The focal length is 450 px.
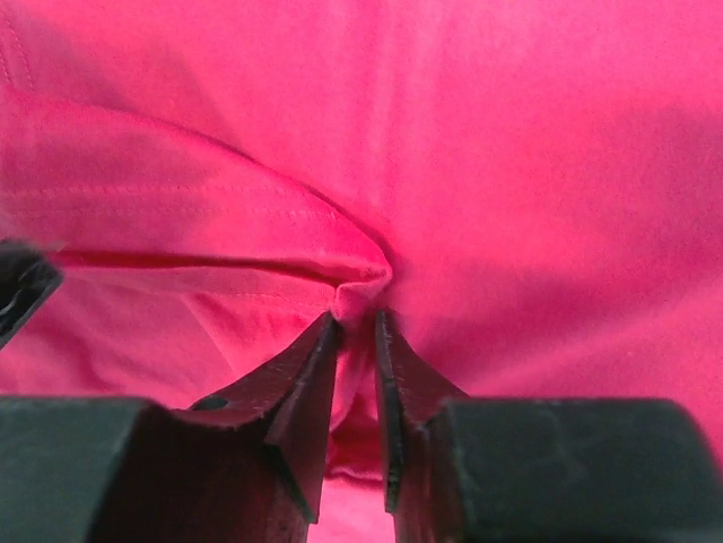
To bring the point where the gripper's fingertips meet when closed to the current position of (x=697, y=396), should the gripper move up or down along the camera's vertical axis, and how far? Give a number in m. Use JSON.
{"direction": "down", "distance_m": 0.020}

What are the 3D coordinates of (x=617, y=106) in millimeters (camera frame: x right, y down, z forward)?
(62, -41, 111)

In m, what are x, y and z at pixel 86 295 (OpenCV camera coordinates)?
(-0.109, 0.010, 0.169)

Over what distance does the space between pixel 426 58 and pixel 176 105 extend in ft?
0.251

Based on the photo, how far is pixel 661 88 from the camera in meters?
0.107

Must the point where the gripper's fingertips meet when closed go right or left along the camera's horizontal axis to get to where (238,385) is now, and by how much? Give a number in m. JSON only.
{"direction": "left", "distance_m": 0.021}

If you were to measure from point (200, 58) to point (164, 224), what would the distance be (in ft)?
0.175

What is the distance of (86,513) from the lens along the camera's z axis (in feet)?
0.094

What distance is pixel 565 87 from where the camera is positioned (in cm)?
11.2

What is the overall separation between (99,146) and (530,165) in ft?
0.435

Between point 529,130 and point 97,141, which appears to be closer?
point 529,130

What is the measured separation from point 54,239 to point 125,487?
162mm

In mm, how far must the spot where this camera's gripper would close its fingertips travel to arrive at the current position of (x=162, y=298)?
73

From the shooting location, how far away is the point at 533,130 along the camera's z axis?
0.117 metres

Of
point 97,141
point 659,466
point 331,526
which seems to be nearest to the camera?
point 659,466

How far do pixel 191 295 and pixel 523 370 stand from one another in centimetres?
11.6

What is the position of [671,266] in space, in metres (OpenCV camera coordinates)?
(0.082, -0.001, 0.120)

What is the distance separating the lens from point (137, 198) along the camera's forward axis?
14.6 centimetres

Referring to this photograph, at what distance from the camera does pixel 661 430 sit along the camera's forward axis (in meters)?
0.032

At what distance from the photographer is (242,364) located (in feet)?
0.521

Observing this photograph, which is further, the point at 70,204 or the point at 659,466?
the point at 70,204

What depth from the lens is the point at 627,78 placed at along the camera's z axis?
108 millimetres

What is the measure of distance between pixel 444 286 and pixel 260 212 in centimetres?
6.1

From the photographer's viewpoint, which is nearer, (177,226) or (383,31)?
(383,31)

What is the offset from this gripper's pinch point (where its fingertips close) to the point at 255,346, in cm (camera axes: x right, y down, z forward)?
(-3.5, 0.9, 0.6)

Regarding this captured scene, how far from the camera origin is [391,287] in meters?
0.142

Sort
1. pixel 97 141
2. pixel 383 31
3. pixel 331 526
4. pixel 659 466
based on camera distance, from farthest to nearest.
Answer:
pixel 331 526
pixel 97 141
pixel 383 31
pixel 659 466
